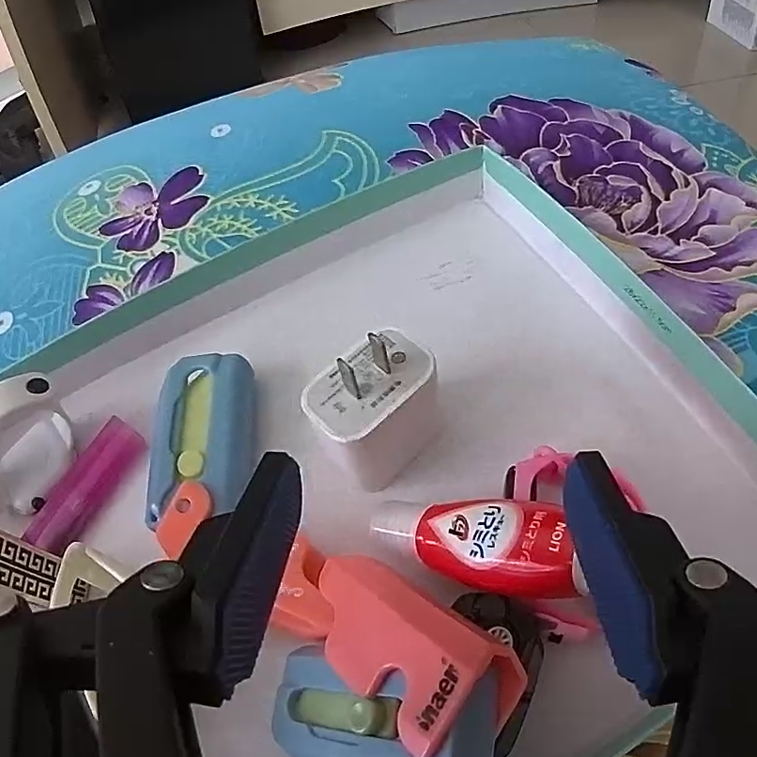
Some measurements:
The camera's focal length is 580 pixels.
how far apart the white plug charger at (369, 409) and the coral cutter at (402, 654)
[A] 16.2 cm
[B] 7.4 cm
[B]
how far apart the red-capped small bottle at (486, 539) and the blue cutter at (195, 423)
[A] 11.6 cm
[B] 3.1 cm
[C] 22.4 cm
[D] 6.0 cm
[A]
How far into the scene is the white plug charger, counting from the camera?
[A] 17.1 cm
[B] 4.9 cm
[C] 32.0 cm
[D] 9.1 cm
[A]
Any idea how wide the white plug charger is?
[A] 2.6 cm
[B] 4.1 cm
[B]
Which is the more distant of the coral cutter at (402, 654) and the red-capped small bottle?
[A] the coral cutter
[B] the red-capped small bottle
[B]
